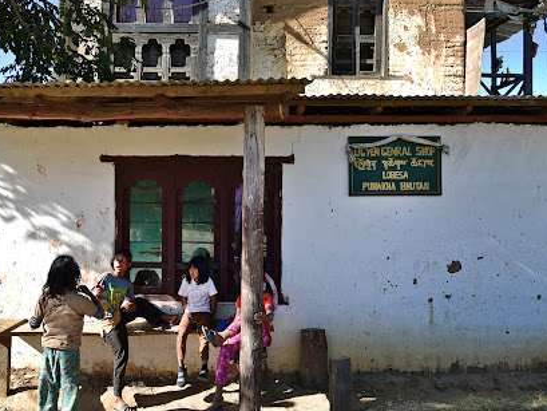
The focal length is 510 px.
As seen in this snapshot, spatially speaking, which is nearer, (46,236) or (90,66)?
(46,236)

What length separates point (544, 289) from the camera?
6164 millimetres

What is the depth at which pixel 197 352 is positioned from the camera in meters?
6.10

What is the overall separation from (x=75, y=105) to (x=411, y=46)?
21.1ft

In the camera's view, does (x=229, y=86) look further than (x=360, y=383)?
No

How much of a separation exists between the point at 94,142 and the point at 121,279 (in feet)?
5.69

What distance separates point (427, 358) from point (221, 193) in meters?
3.13

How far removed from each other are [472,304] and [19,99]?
5.36 meters

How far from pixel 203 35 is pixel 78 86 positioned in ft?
15.9

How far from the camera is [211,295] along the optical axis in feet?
18.7

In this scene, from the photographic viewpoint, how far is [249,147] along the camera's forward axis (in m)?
4.57

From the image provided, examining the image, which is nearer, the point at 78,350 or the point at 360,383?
the point at 78,350

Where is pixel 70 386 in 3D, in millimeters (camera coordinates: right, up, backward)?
(-1696, -1501, -4293)

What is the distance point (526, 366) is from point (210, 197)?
427cm

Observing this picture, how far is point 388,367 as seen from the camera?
6160 mm

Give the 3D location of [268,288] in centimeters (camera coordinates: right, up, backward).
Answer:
(-6, -85, -533)

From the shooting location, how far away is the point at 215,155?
6.10m

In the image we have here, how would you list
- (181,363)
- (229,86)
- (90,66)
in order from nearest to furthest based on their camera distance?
1. (229,86)
2. (181,363)
3. (90,66)

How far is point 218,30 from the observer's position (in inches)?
340

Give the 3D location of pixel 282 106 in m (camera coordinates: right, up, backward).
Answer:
(0.09, 0.92, -4.72)

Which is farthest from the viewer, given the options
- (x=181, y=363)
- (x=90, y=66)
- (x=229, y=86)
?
(x=90, y=66)

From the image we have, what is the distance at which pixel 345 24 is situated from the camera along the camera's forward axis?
9.37 metres

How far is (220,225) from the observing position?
6.17 meters
